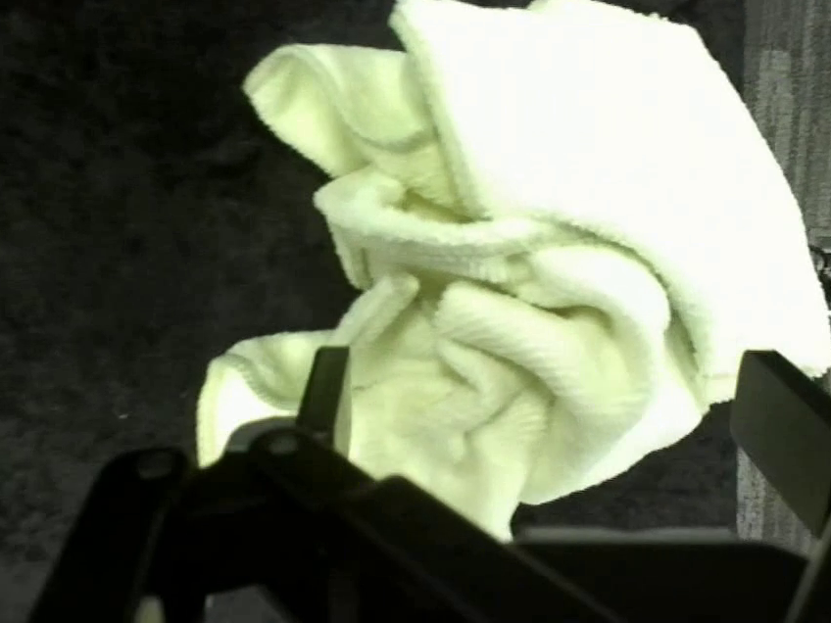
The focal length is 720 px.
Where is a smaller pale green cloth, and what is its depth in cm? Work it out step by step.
Position in the image: (592, 114)
Edges: (332, 238), (827, 310)
Span in the image = √((827 - 332)² + (310 - 238)²) = 500 px
Actual span ≈ 14.5 cm
Distance = focal length × actual span / span in the image = 720 × 14.5 / 500 = 20.9 cm
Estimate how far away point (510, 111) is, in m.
0.188
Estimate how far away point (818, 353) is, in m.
0.208
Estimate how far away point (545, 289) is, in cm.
18.9
